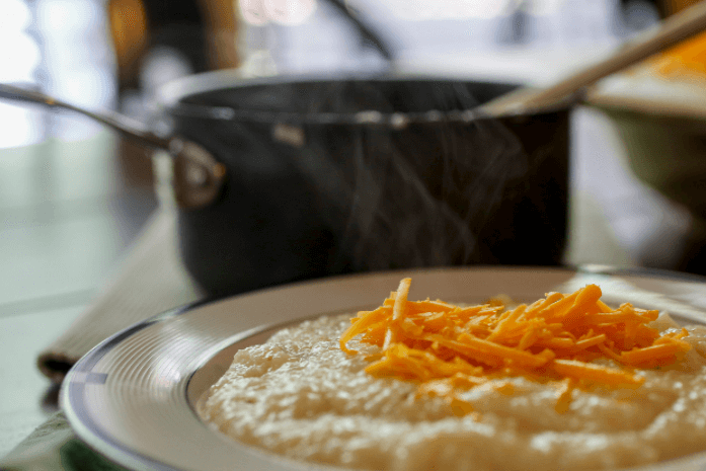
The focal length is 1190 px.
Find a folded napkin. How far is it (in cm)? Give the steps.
Position in the image: (127, 296)
Edge pixels: (46, 375), (175, 247)
Size in pixels = sqrt((175 - 46)^2 + (375 - 247)^2) = 182 px
Real size ≈ 8.1 cm
Distance = focal length * real size / size in pixels = 1190 * 8.1 / 182 = 53.0 cm
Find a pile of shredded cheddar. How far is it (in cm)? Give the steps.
Position in the image: (513, 342)
Edge pixels: (339, 342), (689, 345)
Size in pixels = sqrt((689 - 339)^2 + (345 - 342)^2) = 350 px
Real size ≈ 11.3 cm
Distance = focal length * real size / size in pixels = 1190 * 11.3 / 350 = 38.4 cm
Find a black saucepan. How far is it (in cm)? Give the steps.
Position in the image: (364, 177)
Edge pixels: (157, 171), (567, 180)
Size in pixels = sqrt((567 - 157)^2 + (180 - 171)^2) = 410 px
Real size ≈ 16.5 cm
Distance = focal length * real size / size in pixels = 1190 * 16.5 / 410 = 47.9 cm
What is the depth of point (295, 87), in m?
0.604
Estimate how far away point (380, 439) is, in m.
0.345
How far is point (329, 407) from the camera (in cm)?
37.0
